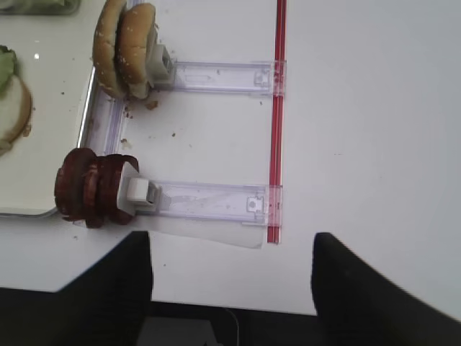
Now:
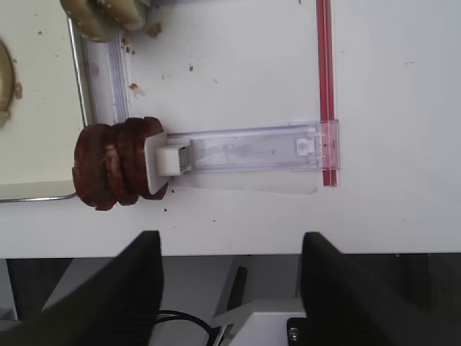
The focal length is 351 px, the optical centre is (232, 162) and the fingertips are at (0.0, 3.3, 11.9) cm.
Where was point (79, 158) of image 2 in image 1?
[67, 162]
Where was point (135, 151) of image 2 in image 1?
[113, 172]
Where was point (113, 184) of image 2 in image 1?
[86, 195]
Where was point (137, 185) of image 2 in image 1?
[107, 200]
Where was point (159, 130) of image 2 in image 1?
[136, 167]
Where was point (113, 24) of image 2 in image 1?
[124, 84]
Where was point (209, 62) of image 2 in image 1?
[188, 132]
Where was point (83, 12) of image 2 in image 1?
[108, 65]
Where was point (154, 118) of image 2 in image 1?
[133, 157]
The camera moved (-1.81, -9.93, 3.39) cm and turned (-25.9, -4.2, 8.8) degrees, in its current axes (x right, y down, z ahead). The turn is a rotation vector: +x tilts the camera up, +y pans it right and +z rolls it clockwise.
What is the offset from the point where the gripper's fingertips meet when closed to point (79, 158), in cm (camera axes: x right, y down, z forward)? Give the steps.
Match in image 1: (67, 162)
Lens distortion: small
Without the rotation = (67, 162) rotated by (25.9, 4.2, -8.8) degrees = (74, 22)
Disparity in y = 22 - 158 = -136 px
Pixels from centre = 22 - 162 = -140 px
Depth = (focal length · move down - pixels from centre · move ahead) / disparity = (351 · (-9.93) - (-140) · 3.39) / (-136) = (-3485.43 - (-474.6)) / (-136) = -3010.83 / (-136) = 22.1 cm
Right of the camera = (x - centre x) · depth / focal length = (79 - 232) · 22.1 / 351 = -9.6 cm
Down from the camera = (y - centre y) · depth / focal length = (158 - 162) · 22.1 / 351 = -0.3 cm
From the fingertips = (right, down, depth) - fingertips = (-9.6, -0.3, 22.1) - (0.0, 3.3, 11.9) = (-9.6, -3.6, 10.2) cm
Would closing now pinch that exact spot? no
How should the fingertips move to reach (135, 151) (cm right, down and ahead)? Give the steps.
Match in image 1: (113, 172)
Lens distortion: small
Without the rotation = (113, 172) rotated by (25.9, 4.2, -8.8) degrees = (123, 24)
Disparity in y = 24 - 151 = -127 px
Pixels from centre = 24 - 162 = -138 px
Depth = (focal length · move down - pixels from centre · move ahead) / disparity = (351 · (-9.93) - (-138) · 3.39) / (-127) = (-3485.43 - (-467.82)) / (-127) = -3017.61 / (-127) = 23.8 cm
Right of the camera = (x - centre x) · depth / focal length = (135 - 232) · 23.8 / 351 = -6.6 cm
Down from the camera = (y - centre y) · depth / focal length = (151 - 162) · 23.8 / 351 = -0.7 cm
From the fingertips = (right, down, depth) - fingertips = (-6.6, -0.7, 23.8) - (0.0, 3.3, 11.9) = (-6.6, -4.0, 11.9) cm
Would closing now pinch that exact spot? no
